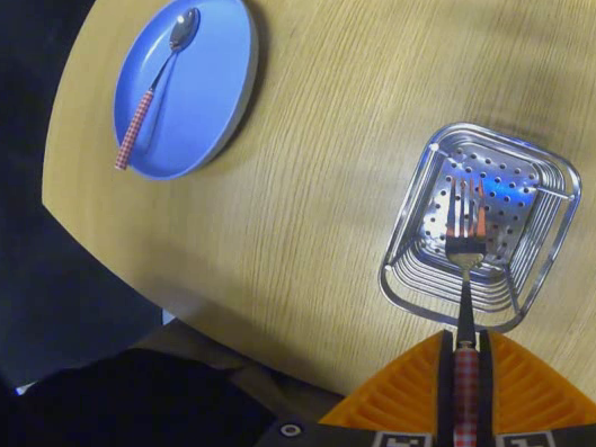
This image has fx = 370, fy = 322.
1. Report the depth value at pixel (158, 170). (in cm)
Approximately 35.6 centimetres
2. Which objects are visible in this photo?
A blue plate, a spoon, a fork, a metal wire basket, a wooden table and an orange gripper are visible.
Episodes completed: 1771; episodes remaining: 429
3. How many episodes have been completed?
A total of 1771 episodes have been completed.
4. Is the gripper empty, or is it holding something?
The gripper is holding a fork by its checkered handle.
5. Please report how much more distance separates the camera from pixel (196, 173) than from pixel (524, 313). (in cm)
Approximately 14.4 centimetres
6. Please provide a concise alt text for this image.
A robotic gripper holds a fork over a metal basket on a wooden table, with a spoon resting on a blue plate nearby.
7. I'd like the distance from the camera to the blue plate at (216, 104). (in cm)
Approximately 32.1 centimetres
